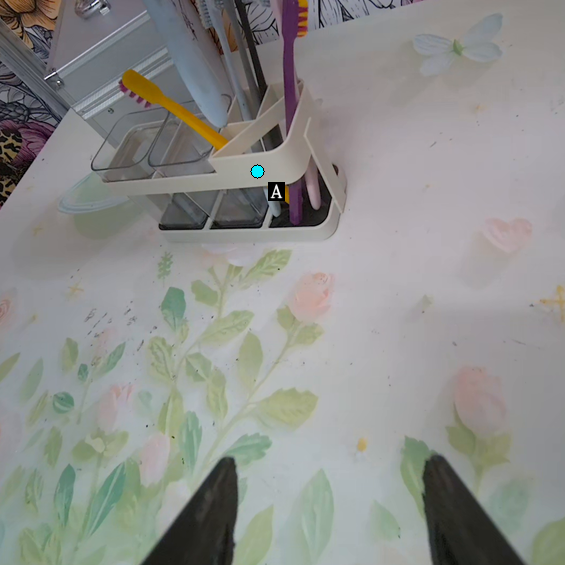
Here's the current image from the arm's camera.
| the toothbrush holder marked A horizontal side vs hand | Left. |
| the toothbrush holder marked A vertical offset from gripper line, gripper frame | 2.1 centimetres up. |
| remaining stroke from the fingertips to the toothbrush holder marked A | 23.4 centimetres. |
